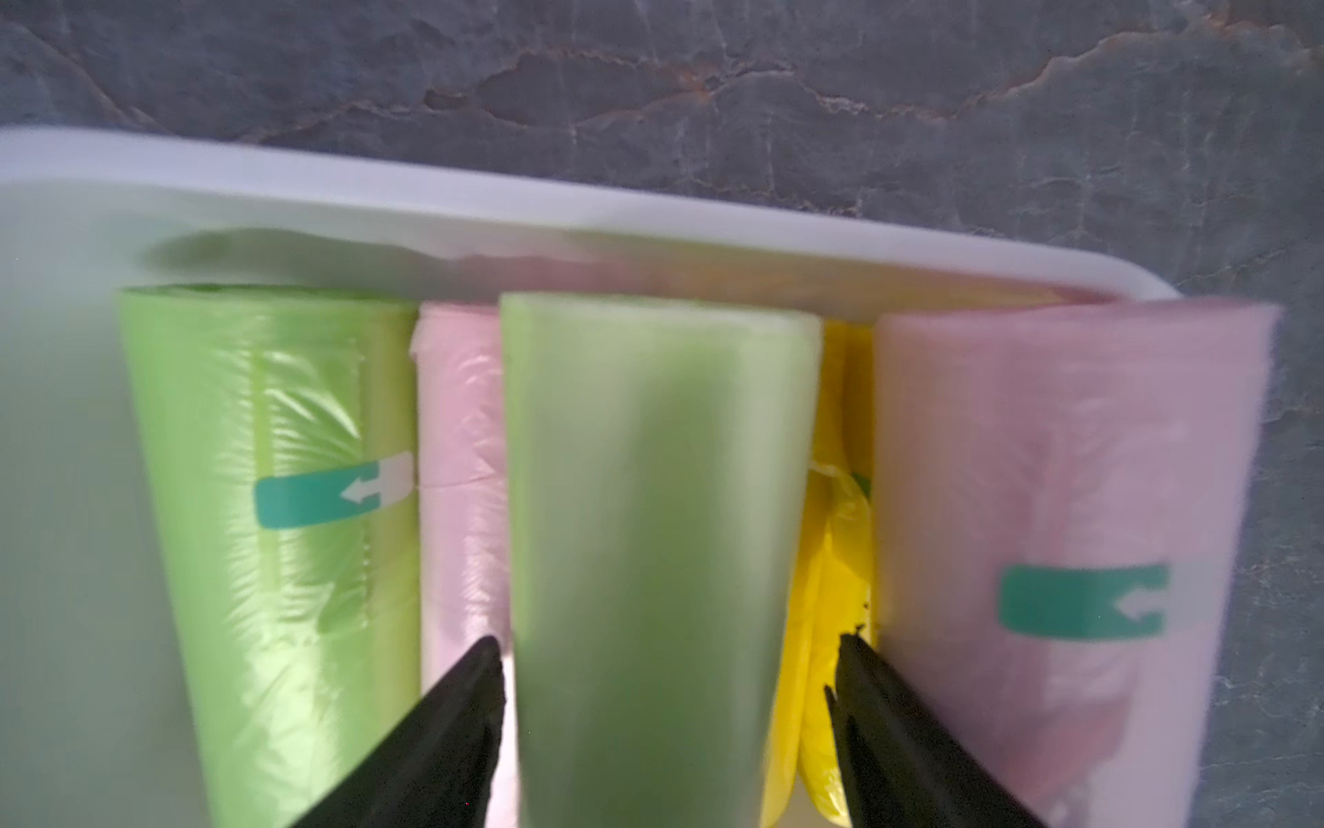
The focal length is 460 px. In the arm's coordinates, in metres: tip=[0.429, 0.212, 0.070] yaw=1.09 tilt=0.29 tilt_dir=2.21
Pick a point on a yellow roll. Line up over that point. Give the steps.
Yellow roll: at (834, 559)
Going straight down, the gripper lands at: (665, 670)
Gap right in the image ~ 0.036 m
Gap up in the image ~ 0.019 m
Image right, in the arm's axes = (cos(yaw), sin(yaw)) = (cos(1.09), sin(1.09)) = (0.462, 0.887)
Image up, in the arm's axes = (-sin(yaw), cos(yaw)) = (-0.887, 0.462)
Move = gap right * image right + gap up * image up = 0.036 * (0.462, 0.887) + 0.019 * (-0.887, 0.462) = (0.000, 0.041) m
New position = tip + move = (0.429, 0.212) + (0.000, 0.041) = (0.429, 0.253) m
Distance to move = sqrt(0.000**2 + 0.041**2) = 0.041 m
Already lined up (within 0.02 m)? 0.041 >= 0.02, so no
